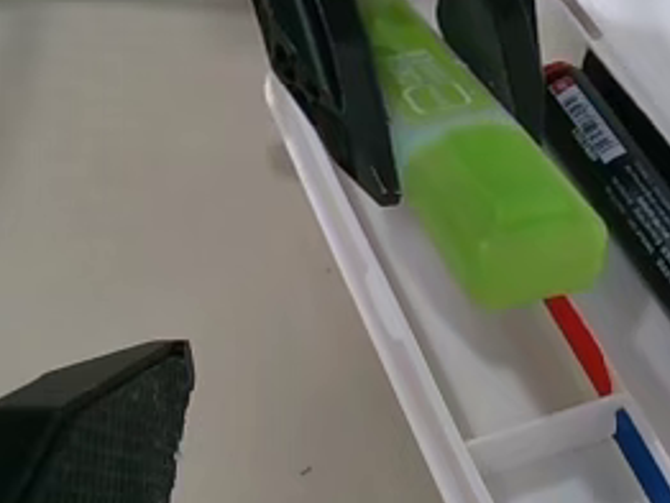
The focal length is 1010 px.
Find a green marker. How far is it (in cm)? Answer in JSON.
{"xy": [512, 225], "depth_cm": 18.2}
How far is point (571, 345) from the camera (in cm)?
23.4
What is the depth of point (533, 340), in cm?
24.1
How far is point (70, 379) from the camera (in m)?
0.083
